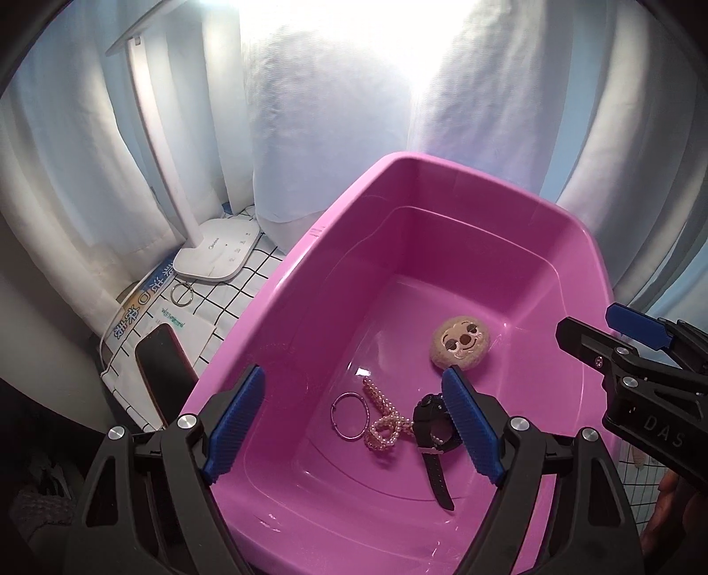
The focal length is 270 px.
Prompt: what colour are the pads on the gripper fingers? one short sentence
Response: The gripper finger pads are blue.

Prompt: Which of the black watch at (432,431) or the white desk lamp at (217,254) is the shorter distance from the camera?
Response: the black watch

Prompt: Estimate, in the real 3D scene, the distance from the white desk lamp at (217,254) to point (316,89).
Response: about 29.0 cm

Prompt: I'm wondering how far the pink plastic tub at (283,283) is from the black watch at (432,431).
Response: about 20.5 cm

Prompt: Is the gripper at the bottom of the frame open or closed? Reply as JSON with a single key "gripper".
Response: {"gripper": "open"}

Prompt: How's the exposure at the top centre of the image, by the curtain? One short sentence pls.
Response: It's overexposed there, with the curtain washed out to bright white.

